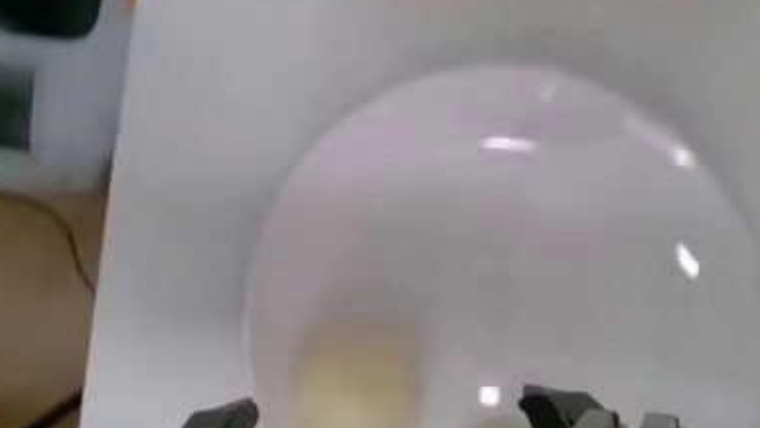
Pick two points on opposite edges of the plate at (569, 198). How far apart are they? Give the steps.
Physical span: about 31.7 cm
Opposite edges: (255, 258), (754, 280)
Span in the image = sqrt((754 - 255)^2 + (280 - 258)^2) = 499 px
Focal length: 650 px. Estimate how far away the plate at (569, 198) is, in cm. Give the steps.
Depth = focal length * physical span / span in the image = 650 * 31.7 / 499 = 41.3 cm
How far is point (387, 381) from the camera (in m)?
0.410
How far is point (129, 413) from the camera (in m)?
0.409
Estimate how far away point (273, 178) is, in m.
0.417
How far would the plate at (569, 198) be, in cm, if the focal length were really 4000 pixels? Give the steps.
Depth = focal length * physical span / span in the image = 4000 * 31.7 / 499 = 254.1 cm
